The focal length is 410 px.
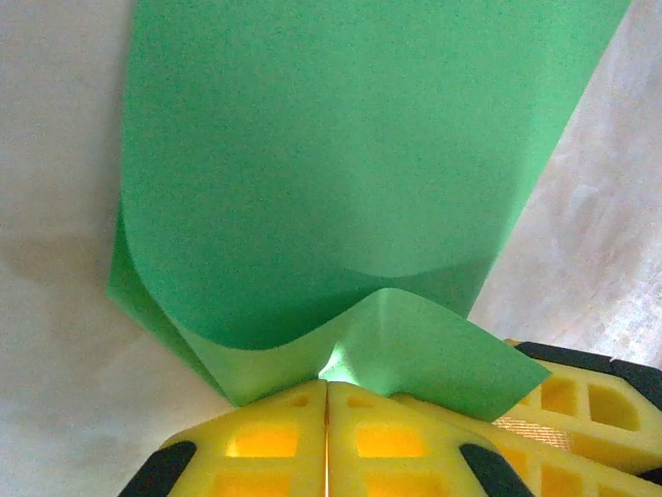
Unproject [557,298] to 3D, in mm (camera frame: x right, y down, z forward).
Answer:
(96, 19, 166)

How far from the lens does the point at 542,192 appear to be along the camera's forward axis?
0.119 metres

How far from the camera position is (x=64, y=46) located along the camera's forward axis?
0.042m

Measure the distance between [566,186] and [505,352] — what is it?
6.6 centimetres

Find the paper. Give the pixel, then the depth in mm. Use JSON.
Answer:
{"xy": [331, 166], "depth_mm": 68}

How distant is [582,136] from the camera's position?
120 mm

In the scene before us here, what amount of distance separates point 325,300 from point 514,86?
0.063 meters

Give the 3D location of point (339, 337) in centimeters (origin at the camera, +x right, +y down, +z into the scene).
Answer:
(0.3, 1.8, 8.6)

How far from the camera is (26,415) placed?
0.056m

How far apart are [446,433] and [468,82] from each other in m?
0.065

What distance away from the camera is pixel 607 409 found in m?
0.100

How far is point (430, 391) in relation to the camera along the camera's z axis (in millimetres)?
101

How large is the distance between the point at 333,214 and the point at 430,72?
3.1 cm

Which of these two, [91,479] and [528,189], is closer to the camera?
[91,479]

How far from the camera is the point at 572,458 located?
79mm

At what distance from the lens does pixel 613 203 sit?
0.523 feet

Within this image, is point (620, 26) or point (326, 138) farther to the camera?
point (620, 26)

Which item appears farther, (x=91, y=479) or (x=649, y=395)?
(x=649, y=395)
